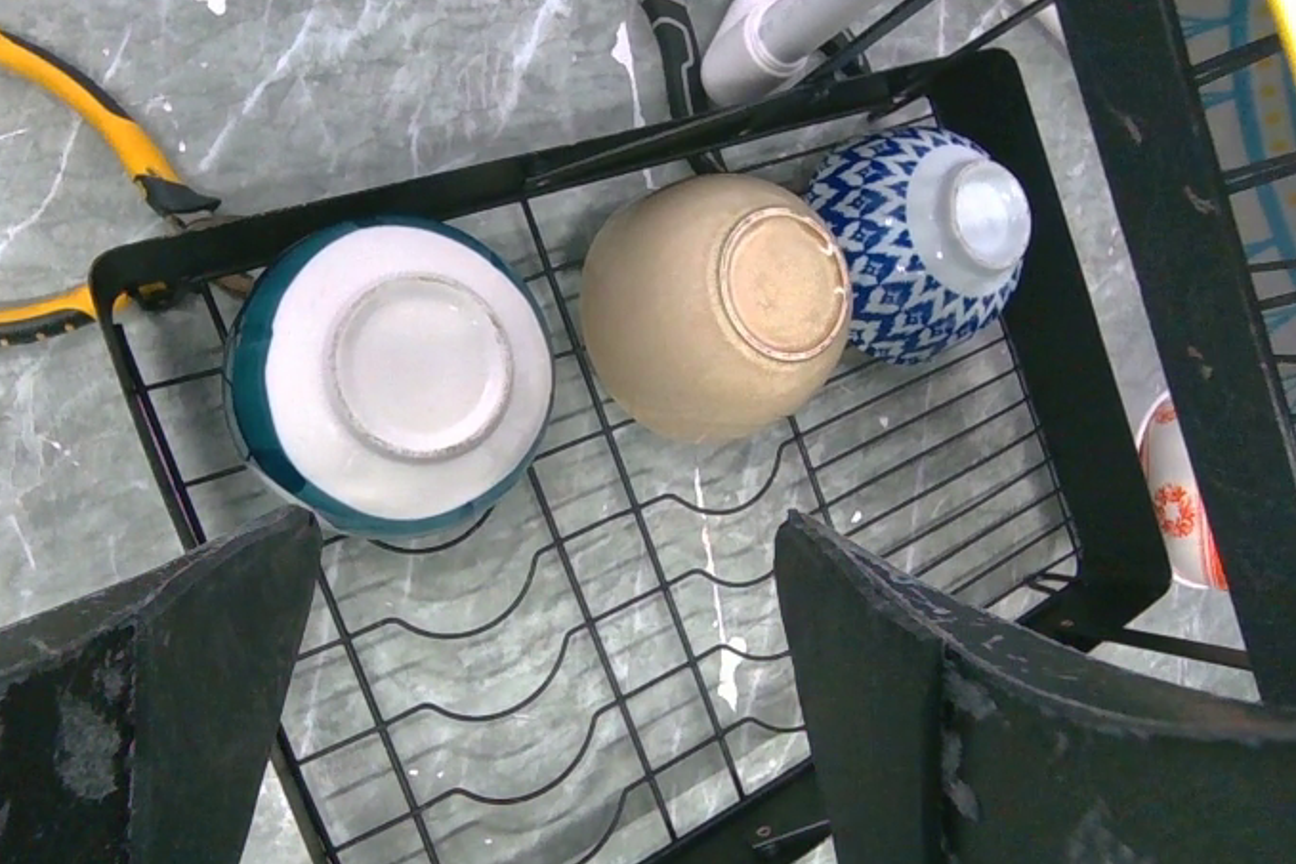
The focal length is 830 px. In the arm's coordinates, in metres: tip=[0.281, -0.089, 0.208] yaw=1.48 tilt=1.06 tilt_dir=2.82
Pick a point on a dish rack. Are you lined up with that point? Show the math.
Dish rack: at (541, 727)
Where the gripper would land, going straight down: (412, 526)
Offset right in the image ≈ 0.073 m
Offset up in the image ≈ -0.084 m
Image right, in the arm's axes = (cos(yaw), sin(yaw)) = (cos(1.48), sin(1.48)) = (0.091, 0.996)
Image up, in the arm's axes = (-sin(yaw), cos(yaw)) = (-0.996, 0.091)
Move = offset right × image right + offset up × image up = 0.073 × (0.091, 0.996) + (-0.084) × (-0.996, 0.091) = (0.090, 0.065) m
Target = tip + move = (0.281, -0.089) + (0.090, 0.065) = (0.371, -0.024) m
Distance to move = √(0.090² + 0.065²) = 0.111 m
Lined up (within 0.02 m)? 0.111 ≥ 0.02, so no
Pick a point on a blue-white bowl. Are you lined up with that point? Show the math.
Blue-white bowl: at (919, 203)
Where the gripper would land, going straight down: (412, 526)
Offset right in the image ≈ 0.213 m
Offset up in the image ≈ 0.141 m
Image right, in the arm's axes = (cos(yaw), sin(yaw)) = (cos(1.48), sin(1.48)) = (0.091, 0.996)
Image up, in the arm's axes = (-sin(yaw), cos(yaw)) = (-0.996, 0.091)
Move = offset right × image right + offset up × image up = 0.213 × (0.091, 0.996) + 0.141 × (-0.996, 0.091) = (-0.121, 0.225) m
Target = tip + move = (0.281, -0.089) + (-0.121, 0.225) = (0.160, 0.136) m
Distance to move = √((-0.121)² + 0.225²) = 0.255 m
Lined up (within 0.02 m)? 0.255 ≥ 0.02, so no
